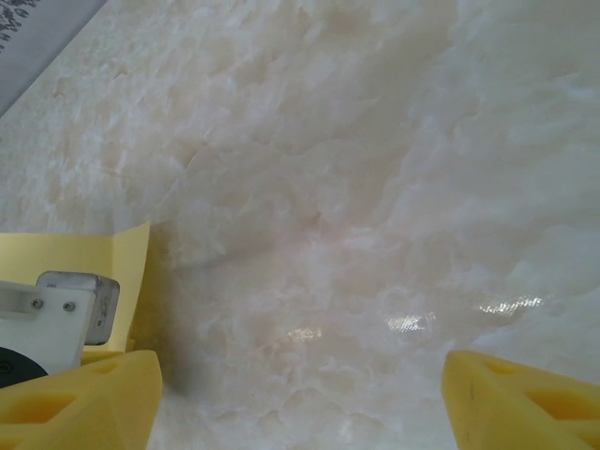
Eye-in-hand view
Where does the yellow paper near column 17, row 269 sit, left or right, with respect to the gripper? Left.
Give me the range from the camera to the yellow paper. 0.286 m.
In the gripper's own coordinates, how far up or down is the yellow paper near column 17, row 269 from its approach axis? Down: 0.081 m.
